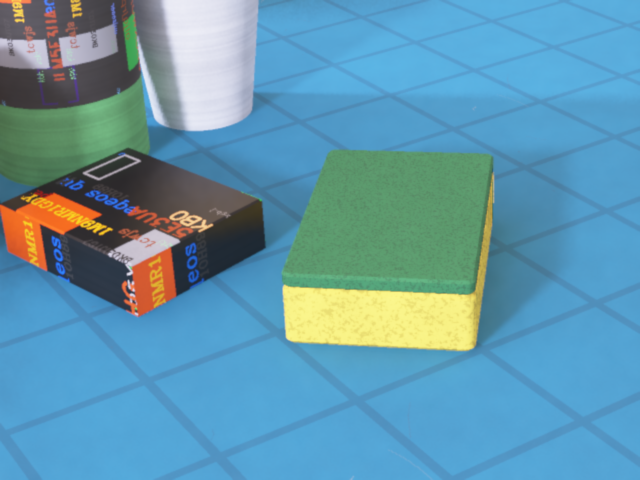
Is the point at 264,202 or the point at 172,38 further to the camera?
the point at 172,38

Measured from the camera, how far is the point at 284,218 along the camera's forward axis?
623 millimetres

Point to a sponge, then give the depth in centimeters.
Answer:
[392,251], 52.8 centimeters

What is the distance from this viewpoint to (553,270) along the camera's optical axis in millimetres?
571

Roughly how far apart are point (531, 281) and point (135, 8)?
250mm

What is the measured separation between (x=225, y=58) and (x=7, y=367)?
0.746ft

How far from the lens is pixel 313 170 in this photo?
2.183 feet

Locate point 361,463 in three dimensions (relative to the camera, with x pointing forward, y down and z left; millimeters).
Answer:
(466, 74, -14)

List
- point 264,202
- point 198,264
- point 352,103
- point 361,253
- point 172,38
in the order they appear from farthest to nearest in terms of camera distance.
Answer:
point 352,103, point 172,38, point 264,202, point 198,264, point 361,253

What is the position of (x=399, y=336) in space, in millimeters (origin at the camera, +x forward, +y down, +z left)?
(521, 36, -30)

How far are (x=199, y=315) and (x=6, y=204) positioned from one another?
104 mm

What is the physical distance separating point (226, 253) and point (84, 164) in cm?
11.4

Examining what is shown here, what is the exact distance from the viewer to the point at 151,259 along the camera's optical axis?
0.550 m

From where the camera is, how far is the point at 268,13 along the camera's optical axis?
865mm

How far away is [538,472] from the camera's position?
0.457 m

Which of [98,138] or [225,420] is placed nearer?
[225,420]

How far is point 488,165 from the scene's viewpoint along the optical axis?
0.589 meters

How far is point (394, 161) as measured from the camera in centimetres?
59.7
